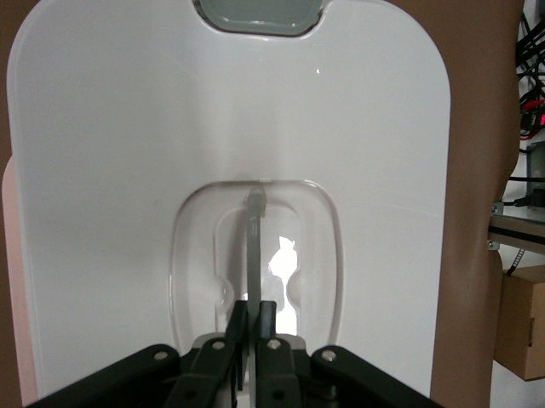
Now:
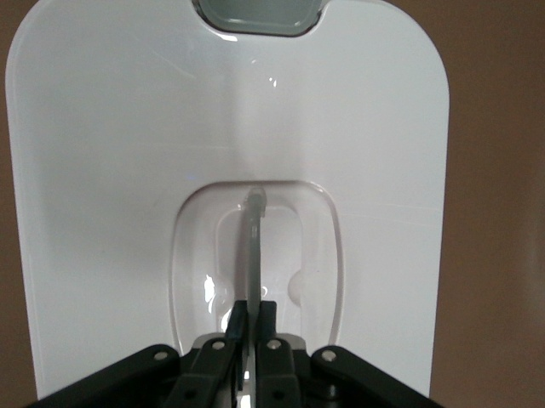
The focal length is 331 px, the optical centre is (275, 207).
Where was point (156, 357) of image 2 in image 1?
on the gripper
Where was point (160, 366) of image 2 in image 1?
on the gripper
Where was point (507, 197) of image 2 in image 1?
hidden
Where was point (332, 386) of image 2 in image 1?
on the gripper
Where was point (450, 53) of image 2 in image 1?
hidden
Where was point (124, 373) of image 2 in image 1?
on the gripper
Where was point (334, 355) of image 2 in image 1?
on the gripper
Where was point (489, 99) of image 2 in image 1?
hidden
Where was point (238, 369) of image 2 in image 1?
on the gripper
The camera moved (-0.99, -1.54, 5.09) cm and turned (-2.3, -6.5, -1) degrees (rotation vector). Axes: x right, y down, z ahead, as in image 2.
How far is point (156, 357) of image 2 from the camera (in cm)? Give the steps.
Match in image 1: it moves with the camera, so can't triangulate
Depth by eye ≈ 10.9 cm
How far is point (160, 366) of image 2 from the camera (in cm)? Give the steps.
Match in image 1: it moves with the camera, so can't triangulate
Depth by eye ≈ 10.6 cm
